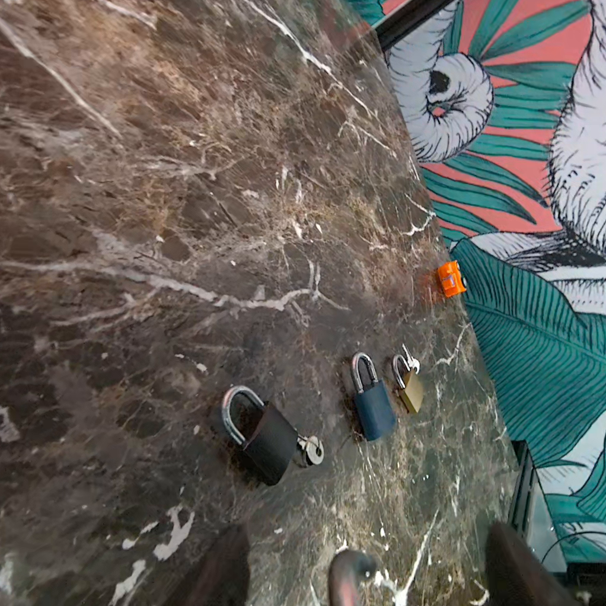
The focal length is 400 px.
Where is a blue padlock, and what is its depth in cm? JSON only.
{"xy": [372, 399], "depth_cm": 30.7}
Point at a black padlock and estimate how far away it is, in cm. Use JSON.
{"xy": [270, 446], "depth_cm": 21.0}
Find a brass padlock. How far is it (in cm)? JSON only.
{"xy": [408, 382], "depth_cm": 37.8}
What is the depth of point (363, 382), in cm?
32.7
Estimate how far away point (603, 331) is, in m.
0.641
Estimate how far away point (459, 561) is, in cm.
38.2
